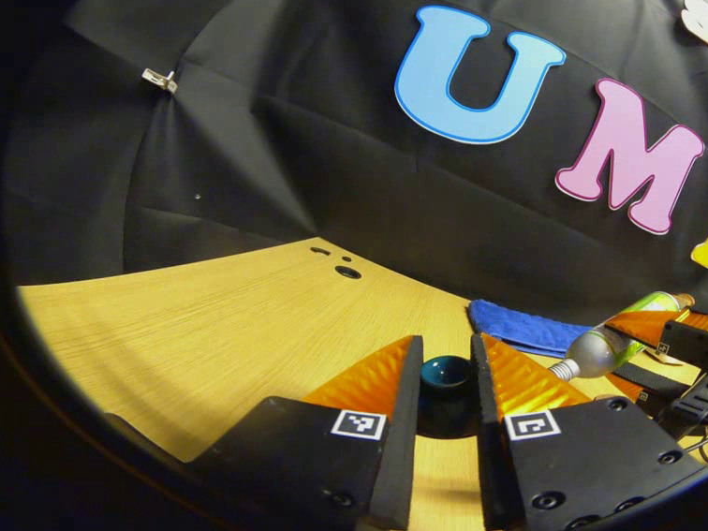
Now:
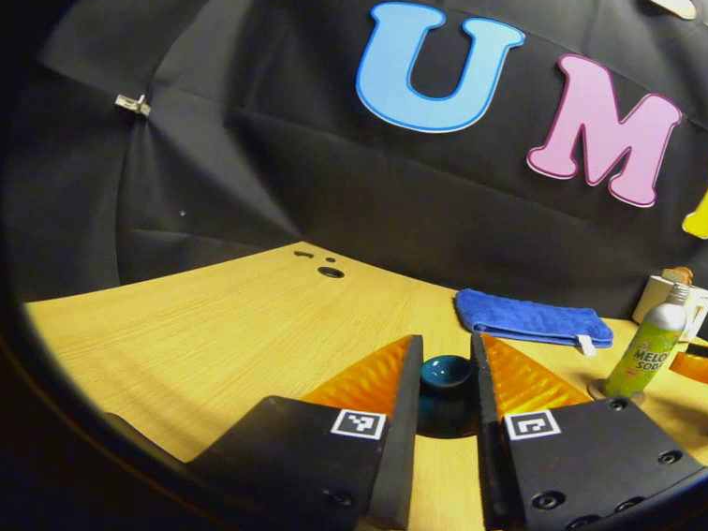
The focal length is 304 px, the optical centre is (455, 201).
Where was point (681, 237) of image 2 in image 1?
[688, 265]
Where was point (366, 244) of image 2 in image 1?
[383, 246]
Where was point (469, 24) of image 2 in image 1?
[513, 38]
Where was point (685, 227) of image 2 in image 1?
[693, 256]
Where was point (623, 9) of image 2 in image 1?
[660, 37]
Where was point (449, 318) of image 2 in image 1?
[463, 328]
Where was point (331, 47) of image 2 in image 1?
[372, 45]
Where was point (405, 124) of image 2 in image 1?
[440, 131]
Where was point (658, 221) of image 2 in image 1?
[670, 249]
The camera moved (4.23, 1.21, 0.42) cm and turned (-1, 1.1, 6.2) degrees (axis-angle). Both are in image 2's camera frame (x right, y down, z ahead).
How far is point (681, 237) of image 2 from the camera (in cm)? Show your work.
Same point in image 1: (688, 265)
Lens distortion: too large to triangulate
Depth by eye ≈ 66.1 cm
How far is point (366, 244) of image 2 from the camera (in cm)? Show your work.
Same point in image 1: (383, 246)
Lens distortion: too large to triangulate
Depth by eye ≈ 70.0 cm
